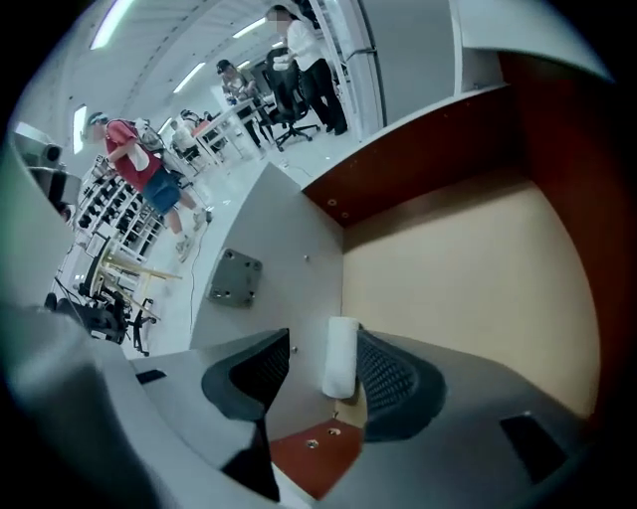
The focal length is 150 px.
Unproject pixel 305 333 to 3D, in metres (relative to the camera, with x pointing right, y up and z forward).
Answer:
(-0.014, -0.076, 0.139)

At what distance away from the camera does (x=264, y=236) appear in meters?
0.139

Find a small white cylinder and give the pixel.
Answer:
[341, 356]

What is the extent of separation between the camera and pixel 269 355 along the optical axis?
71 millimetres

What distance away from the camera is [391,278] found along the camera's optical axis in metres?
0.173

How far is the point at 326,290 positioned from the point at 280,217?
0.103 meters

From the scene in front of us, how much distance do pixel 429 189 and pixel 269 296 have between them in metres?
0.243

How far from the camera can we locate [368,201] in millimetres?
208

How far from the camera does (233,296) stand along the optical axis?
0.100 meters

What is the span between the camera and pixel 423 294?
5.63 inches

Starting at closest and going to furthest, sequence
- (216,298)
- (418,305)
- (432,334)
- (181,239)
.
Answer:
(216,298), (432,334), (418,305), (181,239)

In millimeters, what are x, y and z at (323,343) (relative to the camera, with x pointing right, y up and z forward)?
(5, -95, 150)

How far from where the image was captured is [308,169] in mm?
1324

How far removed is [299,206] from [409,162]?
14.9 cm

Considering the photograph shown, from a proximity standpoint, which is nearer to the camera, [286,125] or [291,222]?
[291,222]

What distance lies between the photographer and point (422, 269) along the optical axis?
0.506ft

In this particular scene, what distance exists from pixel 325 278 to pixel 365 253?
72 millimetres

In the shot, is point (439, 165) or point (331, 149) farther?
point (331, 149)
